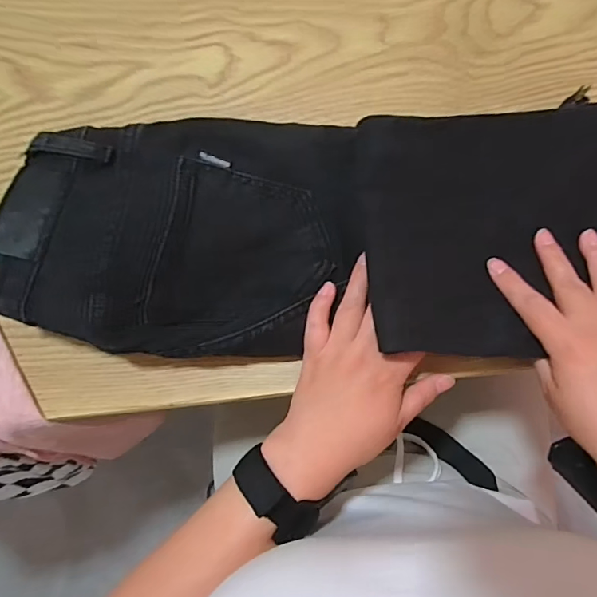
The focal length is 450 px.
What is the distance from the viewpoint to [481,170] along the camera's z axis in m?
0.318

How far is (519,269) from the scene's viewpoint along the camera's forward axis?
308 millimetres

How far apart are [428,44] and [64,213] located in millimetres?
302

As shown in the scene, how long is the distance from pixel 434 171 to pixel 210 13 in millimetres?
232

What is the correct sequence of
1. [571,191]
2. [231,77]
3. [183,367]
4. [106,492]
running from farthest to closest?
1. [106,492]
2. [231,77]
3. [183,367]
4. [571,191]

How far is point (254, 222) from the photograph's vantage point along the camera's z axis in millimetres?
346

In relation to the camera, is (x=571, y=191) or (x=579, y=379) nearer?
(x=579, y=379)

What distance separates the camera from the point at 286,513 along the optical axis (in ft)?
0.888

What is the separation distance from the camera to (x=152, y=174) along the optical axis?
0.350m

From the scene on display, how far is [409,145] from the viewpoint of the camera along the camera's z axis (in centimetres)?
32.2

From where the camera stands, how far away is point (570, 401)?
0.847ft

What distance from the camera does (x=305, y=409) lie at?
0.303 metres

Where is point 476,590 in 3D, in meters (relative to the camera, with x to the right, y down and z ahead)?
(0.083, 0.137, 0.184)

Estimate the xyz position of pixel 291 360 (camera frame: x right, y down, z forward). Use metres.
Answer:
(-0.003, 0.049, 0.343)

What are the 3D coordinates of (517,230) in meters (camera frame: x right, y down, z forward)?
(0.157, -0.047, 0.314)

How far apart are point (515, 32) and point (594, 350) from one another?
0.266m

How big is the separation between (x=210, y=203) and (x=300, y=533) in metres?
0.237

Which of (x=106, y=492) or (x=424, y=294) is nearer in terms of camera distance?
(x=424, y=294)

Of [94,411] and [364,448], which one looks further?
[94,411]

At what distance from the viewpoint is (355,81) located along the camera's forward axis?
15.13 inches

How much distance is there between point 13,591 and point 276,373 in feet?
3.830

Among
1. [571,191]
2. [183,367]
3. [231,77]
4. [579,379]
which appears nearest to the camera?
[579,379]

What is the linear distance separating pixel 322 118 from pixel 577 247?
0.708ft
